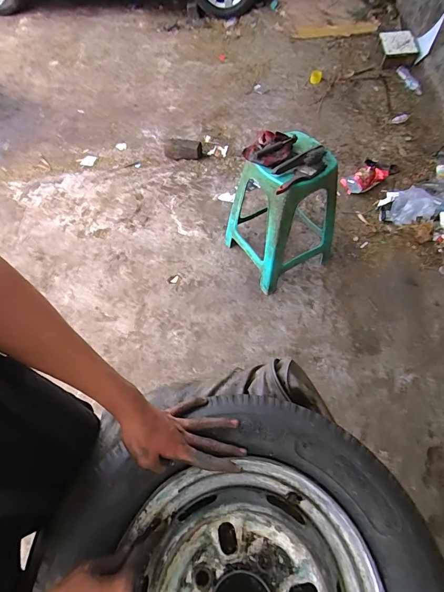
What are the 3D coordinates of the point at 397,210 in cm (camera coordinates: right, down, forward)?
(73.4, -35.9, 145.6)

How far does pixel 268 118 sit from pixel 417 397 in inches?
65.14

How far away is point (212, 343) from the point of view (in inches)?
50.76

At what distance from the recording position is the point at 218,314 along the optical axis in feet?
4.40

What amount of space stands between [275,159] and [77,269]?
0.93 m

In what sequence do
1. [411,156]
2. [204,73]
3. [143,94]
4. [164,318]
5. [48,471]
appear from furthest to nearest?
[143,94]
[204,73]
[411,156]
[164,318]
[48,471]

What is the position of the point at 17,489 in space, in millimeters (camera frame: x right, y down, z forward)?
(-211, 199, 360)

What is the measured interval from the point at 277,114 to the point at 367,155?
57.3cm

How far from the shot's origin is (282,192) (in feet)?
3.34

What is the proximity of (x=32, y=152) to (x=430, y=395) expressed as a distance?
2346 millimetres

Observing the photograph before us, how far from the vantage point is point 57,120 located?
2276 millimetres

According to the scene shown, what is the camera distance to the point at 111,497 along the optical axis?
456mm

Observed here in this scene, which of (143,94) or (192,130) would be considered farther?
(143,94)

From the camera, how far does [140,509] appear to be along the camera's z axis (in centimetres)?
45.2

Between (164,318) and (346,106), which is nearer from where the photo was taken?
(164,318)

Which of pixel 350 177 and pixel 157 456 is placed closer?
pixel 157 456

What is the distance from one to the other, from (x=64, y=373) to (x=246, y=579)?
40.1cm

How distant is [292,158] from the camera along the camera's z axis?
1.08 metres

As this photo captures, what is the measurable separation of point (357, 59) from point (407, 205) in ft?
4.55

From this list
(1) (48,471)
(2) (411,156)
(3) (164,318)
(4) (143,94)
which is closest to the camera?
(1) (48,471)

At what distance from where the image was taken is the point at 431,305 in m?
1.33

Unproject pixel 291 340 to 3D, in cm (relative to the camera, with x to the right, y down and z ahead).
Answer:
(25.1, 16.3, 126.9)

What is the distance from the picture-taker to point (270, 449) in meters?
0.48
